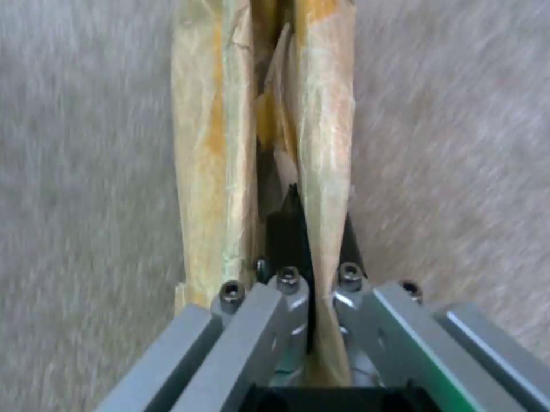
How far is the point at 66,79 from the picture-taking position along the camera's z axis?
0.483ft

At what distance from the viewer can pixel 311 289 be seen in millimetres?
105

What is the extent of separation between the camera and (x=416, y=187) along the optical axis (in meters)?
0.15

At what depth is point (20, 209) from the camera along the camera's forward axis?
0.457ft

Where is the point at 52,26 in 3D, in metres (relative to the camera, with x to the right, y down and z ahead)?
(-0.121, -0.074, 0.150)

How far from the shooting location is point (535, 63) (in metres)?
0.15

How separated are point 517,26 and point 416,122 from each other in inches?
2.94

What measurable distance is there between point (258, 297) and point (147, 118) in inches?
4.11

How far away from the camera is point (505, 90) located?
0.503ft

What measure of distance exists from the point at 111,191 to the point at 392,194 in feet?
0.48

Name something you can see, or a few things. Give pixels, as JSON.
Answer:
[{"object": "paper", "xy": [321, 142]}]

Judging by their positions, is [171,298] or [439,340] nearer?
[439,340]

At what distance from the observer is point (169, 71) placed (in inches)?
5.88

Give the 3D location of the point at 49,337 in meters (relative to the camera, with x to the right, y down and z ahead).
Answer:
(-0.109, 0.047, 0.133)

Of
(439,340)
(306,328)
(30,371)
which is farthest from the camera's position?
(30,371)

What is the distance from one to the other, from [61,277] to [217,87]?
0.10m

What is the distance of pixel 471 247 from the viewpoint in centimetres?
14.4

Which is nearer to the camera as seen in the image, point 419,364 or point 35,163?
point 419,364
